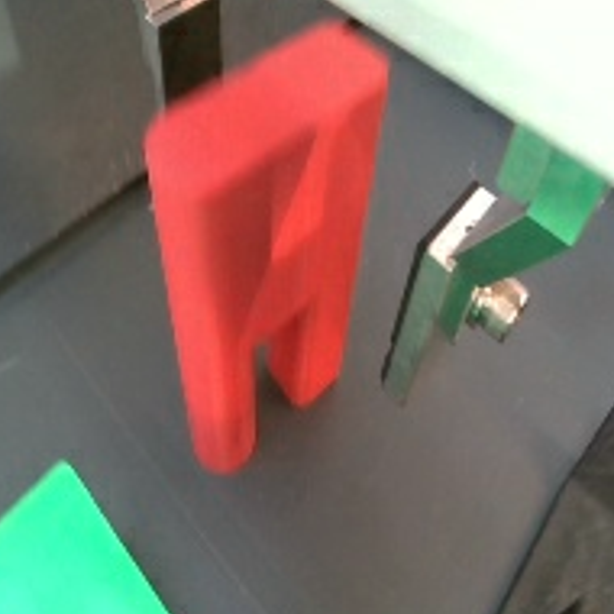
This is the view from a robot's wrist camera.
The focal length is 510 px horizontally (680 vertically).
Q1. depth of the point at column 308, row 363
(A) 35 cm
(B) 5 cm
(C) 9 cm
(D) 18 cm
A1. (D) 18 cm

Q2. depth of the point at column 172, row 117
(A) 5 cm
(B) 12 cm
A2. (B) 12 cm

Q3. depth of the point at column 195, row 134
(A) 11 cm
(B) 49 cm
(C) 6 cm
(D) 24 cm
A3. (A) 11 cm

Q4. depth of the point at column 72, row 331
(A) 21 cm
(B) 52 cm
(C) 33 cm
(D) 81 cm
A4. (A) 21 cm

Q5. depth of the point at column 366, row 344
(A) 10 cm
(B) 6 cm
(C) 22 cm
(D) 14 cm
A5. (C) 22 cm

